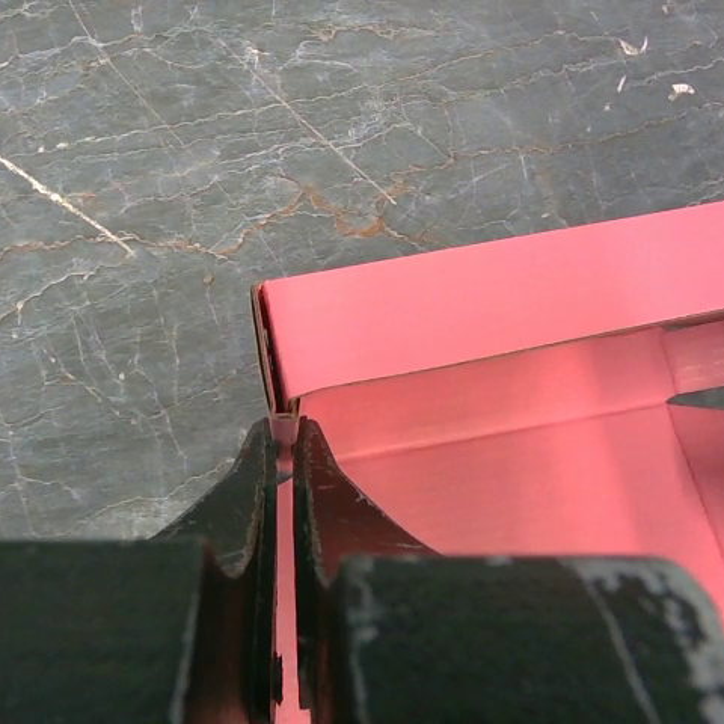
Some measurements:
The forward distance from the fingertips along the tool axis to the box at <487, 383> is 3 cm.
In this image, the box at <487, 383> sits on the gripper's right.
